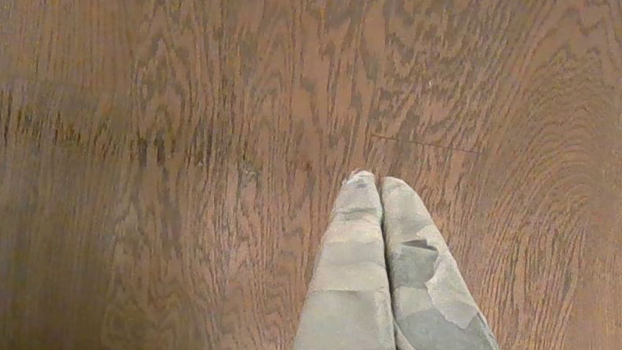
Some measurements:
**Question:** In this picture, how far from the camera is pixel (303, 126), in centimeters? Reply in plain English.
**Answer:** Measured from the camera, pixel (303, 126) is 55.2 centimeters away.

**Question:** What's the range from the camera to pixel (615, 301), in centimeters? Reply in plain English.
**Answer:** The distance from the camera to pixel (615, 301) is 55.5 centimeters.

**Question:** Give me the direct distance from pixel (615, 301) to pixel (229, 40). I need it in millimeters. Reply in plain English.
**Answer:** A string stretched from pixel (615, 301) to pixel (229, 40) would measure 525 millimeters.

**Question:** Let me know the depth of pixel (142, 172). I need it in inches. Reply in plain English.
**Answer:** Looking through the camera, pixel (142, 172) is about 21.8 inches away.

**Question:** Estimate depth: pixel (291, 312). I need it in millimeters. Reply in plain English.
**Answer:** The distance from the camera to pixel (291, 312) is 553 millimeters.

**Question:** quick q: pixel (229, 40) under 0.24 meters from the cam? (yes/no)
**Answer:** no

